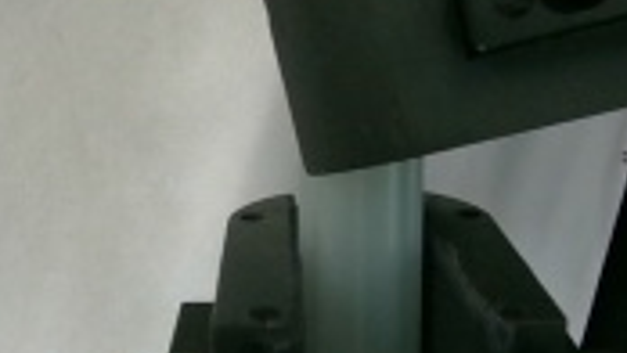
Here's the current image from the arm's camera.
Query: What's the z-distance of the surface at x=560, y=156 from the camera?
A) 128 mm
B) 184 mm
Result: B
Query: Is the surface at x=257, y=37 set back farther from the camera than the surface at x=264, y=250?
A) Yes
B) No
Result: A
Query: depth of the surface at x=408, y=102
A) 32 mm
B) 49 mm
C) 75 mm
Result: C
